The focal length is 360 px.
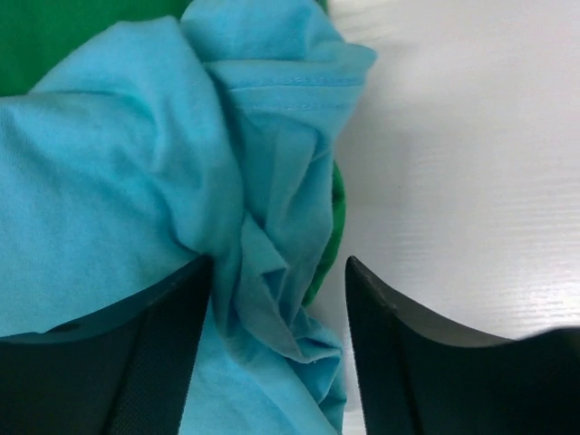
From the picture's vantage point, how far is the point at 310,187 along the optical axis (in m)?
0.125

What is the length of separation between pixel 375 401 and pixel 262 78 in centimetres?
10.0

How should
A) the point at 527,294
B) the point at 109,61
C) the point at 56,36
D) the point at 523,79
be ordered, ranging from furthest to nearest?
1. the point at 527,294
2. the point at 523,79
3. the point at 56,36
4. the point at 109,61

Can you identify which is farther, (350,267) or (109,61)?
(350,267)

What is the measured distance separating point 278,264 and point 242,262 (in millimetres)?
14

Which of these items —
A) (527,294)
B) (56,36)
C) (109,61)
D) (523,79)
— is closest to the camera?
(109,61)

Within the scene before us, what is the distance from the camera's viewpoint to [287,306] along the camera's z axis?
0.137 metres

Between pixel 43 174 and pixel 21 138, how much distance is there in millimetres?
12

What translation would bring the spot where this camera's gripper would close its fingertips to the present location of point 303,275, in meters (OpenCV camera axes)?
(0.011, 0.004, -0.014)

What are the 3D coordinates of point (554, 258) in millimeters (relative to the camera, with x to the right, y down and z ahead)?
(126, 18, 168)

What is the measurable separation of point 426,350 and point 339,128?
0.269 feet

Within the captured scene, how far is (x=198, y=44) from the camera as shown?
114 millimetres

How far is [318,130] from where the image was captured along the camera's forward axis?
0.119 meters

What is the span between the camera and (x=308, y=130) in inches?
4.64

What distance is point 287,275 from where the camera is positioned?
12.9 centimetres

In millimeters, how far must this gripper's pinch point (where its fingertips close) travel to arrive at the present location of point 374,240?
59

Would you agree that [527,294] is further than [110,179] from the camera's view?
Yes

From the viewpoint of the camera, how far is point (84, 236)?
119 millimetres

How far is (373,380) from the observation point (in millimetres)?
98

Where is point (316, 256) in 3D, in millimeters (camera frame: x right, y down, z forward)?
(10, 14, 135)

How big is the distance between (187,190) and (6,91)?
0.273ft

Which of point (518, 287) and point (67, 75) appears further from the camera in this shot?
point (518, 287)

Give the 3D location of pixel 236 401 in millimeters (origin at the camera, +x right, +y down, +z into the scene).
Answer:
(-22, 75, 147)

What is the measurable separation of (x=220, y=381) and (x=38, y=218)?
89mm

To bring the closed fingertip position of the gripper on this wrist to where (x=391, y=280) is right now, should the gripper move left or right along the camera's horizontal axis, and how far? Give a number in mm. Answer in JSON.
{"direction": "right", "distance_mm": 59}

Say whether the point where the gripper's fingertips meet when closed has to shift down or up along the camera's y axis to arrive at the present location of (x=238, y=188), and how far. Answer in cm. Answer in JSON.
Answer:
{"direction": "up", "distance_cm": 2.8}

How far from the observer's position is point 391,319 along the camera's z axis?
0.272 ft
